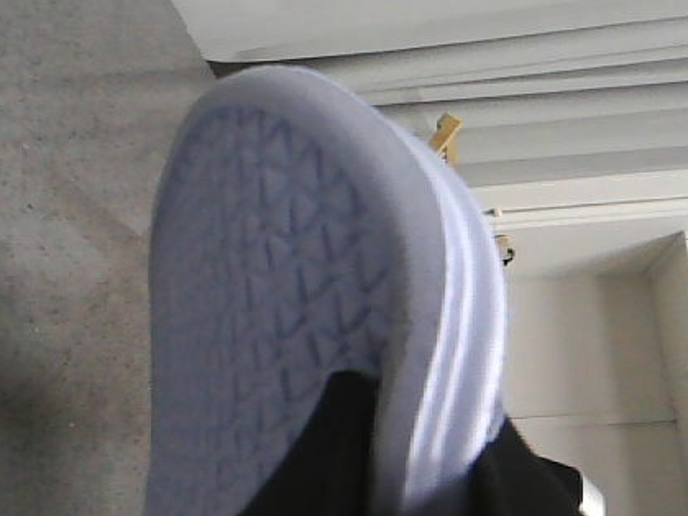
Query: Point (458, 414) is how far from the camera? Give it in inches.
Result: It's roughly 3.6in from the lens.
Query: Point (449, 69) is how far from the camera? Give it in inches.
Result: It's roughly 37.2in from the lens.
Query: Point (541, 465) is how far from the camera? Give it in inches.
Result: It's roughly 3.6in from the lens.
Query: Point (135, 207) is how far from the camera? Give it in inches.
Result: It's roughly 25.8in from the lens.
Query: Point (288, 189) is how far from the camera? Give it in inches.
Result: It's roughly 5.5in from the lens.
Query: Point (169, 202) is how far from the camera? Give it in inches.
Result: It's roughly 7.8in from the lens.
Query: Given 2.1in, is point (449, 224) nearer the camera than that? Yes or no?
Result: No
Query: What is the distance between point (169, 202) and point (449, 69), measured point to point? Give it in inches.
Result: 31.2in
